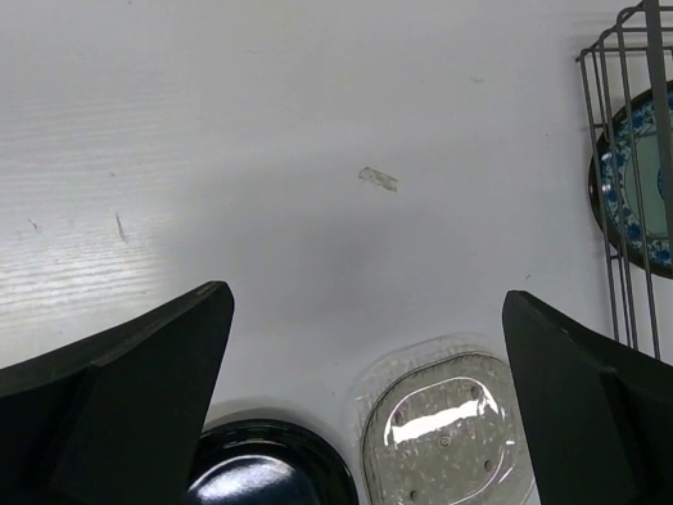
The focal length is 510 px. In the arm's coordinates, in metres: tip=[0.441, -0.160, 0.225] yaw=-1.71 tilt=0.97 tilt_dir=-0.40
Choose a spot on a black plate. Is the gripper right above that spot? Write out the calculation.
Black plate: at (270, 482)
Where the gripper would land: (270, 276)
Offset right in the image ≈ 0.001 m
Offset up in the image ≈ -0.136 m
Image right, in the arm's axes = (cos(yaw), sin(yaw)) = (cos(-1.71), sin(-1.71)) = (-0.139, -0.990)
Image up, in the arm's axes = (-sin(yaw), cos(yaw)) = (0.990, -0.139)
Move = offset right × image right + offset up × image up = 0.001 × (-0.139, -0.990) + (-0.136) × (0.990, -0.139) = (-0.135, 0.018) m
Target = tip + move = (0.441, -0.160) + (-0.135, 0.018) = (0.306, -0.142) m
Length of the move = √((-0.135)² + 0.018²) = 0.136 m
Lined up (within 0.02 m)? 0.136 ≥ 0.02, so no
